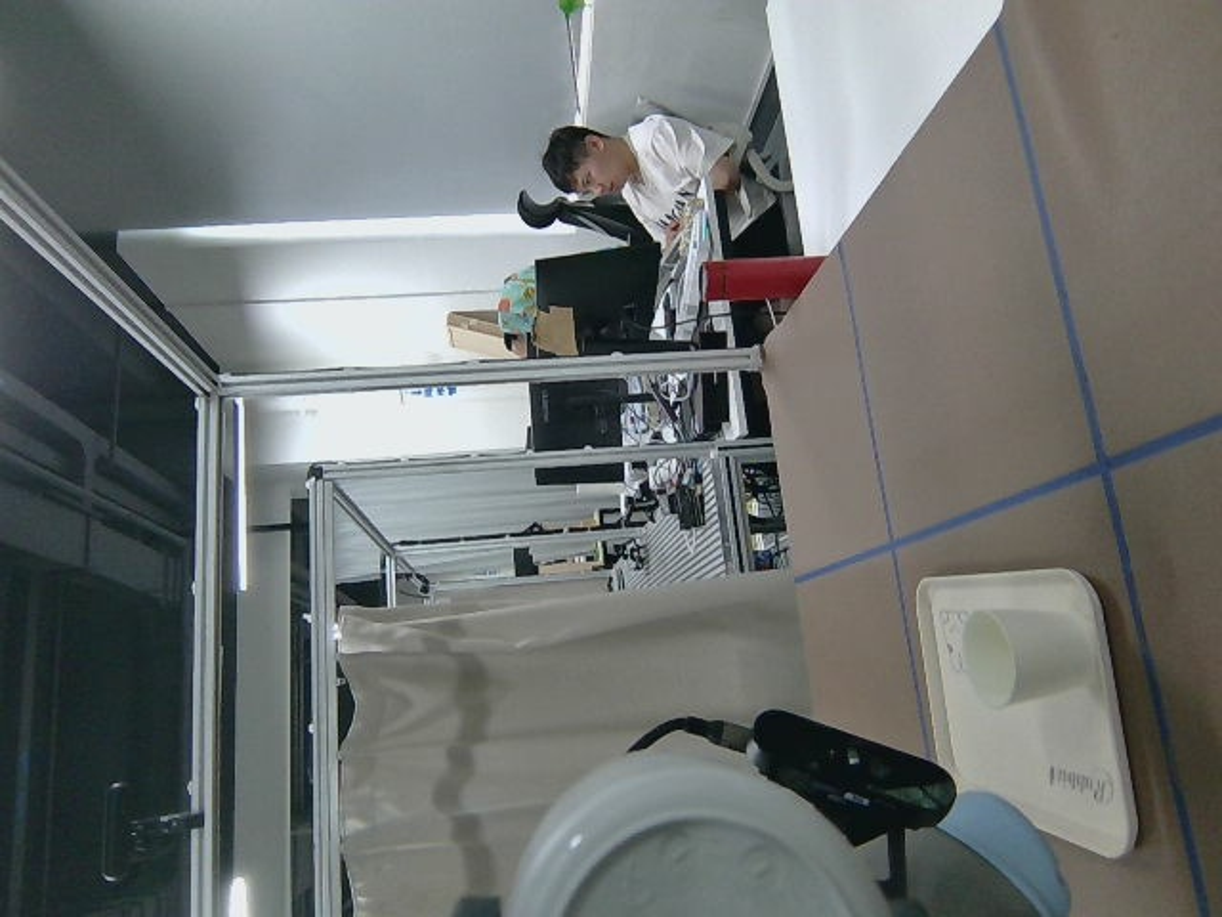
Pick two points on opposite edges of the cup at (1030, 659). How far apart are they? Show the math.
Physical size ≈ 7.2 cm
Edge pixels: (1030, 610), (1030, 700)
Apparent size = 700 - 610 = 90 px
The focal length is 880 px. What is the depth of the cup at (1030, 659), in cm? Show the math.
Distance from the camera = focal length · physical size / apparent size = 880 · 7.2 / 90 = 70.4 cm
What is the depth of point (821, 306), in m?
1.24
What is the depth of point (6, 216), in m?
0.87
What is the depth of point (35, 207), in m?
0.89
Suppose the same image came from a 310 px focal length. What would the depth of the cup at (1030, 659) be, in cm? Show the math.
Distance from the camera = focal length · physical size / apparent size = 310 · 7.2 / 90 = 24.8 cm
